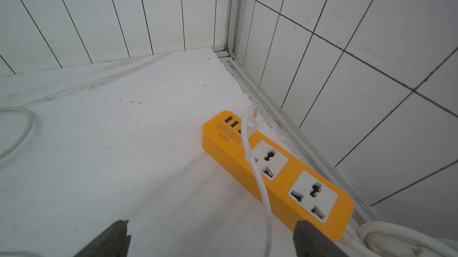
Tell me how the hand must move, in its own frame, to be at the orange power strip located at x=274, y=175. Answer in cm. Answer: right by 5.9 centimeters, down by 2.2 centimeters and forward by 7.0 centimeters
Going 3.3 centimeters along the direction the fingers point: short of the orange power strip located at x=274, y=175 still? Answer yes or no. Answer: yes
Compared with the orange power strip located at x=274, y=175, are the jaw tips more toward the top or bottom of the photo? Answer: bottom
